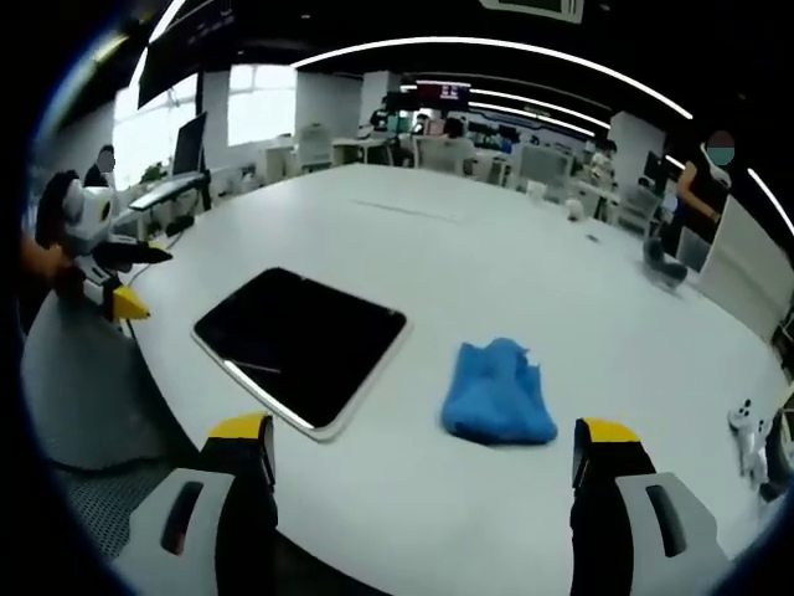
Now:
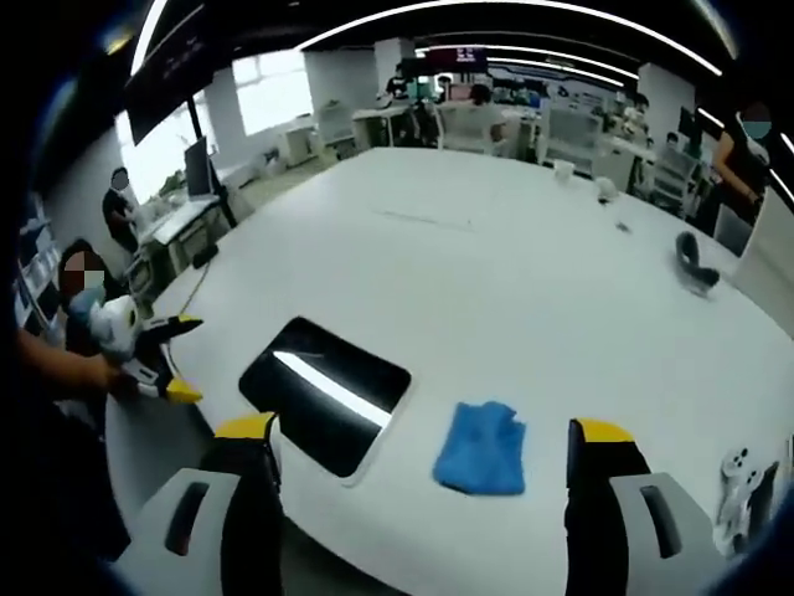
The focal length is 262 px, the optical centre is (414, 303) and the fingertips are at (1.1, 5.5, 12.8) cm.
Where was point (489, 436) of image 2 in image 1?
[506, 372]
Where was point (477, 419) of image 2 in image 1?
[487, 356]
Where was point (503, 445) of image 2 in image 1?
[521, 385]
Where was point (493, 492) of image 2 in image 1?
[517, 440]
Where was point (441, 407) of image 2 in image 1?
[440, 353]
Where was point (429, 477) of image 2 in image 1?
[435, 424]
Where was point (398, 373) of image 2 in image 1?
[392, 314]
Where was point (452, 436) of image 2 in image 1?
[459, 375]
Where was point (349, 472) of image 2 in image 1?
[327, 421]
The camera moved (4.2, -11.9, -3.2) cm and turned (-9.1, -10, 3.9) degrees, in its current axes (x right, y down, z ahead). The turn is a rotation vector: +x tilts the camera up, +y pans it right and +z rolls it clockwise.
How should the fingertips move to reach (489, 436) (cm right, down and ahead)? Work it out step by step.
In image 1: (506, 372)
Lens distortion: too large to triangulate
Depth by eye ≈ 23.7 cm
Right of the camera ≈ 7.7 cm
Down from the camera ≈ 13.7 cm
Offset = (right, down, depth) − fingertips = (7.7, 13.7, 23.7) − (1.1, 5.5, 12.8) = (6.6, 8.2, 10.9) cm
Between the fingers? no
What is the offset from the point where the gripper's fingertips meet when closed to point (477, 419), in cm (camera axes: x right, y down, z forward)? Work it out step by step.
In image 1: (487, 356)
Lens distortion: too large to triangulate
Depth by eye ≈ 25.5 cm
Right of the camera ≈ 6.7 cm
Down from the camera ≈ 12.4 cm
Offset = (right, down, depth) − fingertips = (6.7, 12.4, 25.5) − (1.1, 5.5, 12.8) = (5.6, 6.9, 12.7) cm
Between the fingers? no
